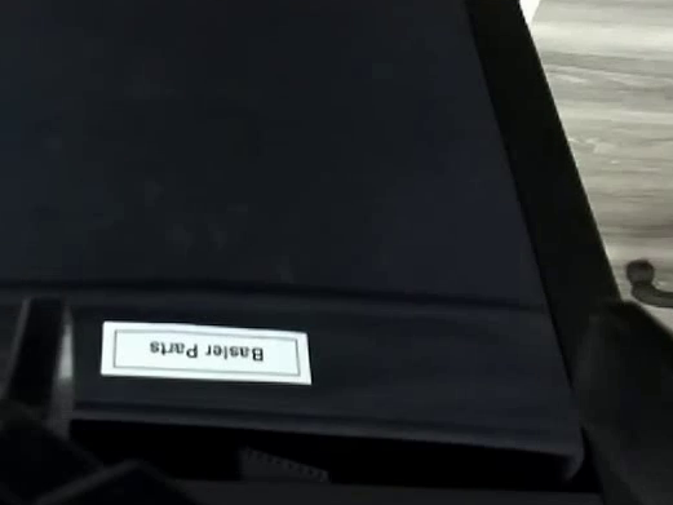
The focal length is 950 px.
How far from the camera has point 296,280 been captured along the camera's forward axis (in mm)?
442

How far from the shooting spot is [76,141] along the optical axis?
1.559ft

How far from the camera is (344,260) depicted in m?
0.456

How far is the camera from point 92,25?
1.776 feet

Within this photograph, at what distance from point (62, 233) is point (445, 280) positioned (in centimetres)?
18.1

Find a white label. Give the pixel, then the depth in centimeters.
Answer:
(208, 353), 40.5 centimeters

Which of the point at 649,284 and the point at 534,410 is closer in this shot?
the point at 534,410

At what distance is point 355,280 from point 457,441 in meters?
0.085

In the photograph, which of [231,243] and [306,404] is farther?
[231,243]

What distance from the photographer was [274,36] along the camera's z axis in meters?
0.562

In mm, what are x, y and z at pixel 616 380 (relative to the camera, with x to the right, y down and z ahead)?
(42, 20, 160)

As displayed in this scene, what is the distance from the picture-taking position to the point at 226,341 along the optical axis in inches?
16.18

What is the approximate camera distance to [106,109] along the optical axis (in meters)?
0.495

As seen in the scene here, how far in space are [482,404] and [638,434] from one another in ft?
0.899

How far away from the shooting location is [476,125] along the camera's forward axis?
1.777 ft

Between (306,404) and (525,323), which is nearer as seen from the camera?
(306,404)

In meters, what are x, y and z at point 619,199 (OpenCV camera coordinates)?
(0.663, -0.129, 2.464)

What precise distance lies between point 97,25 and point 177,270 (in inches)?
7.60
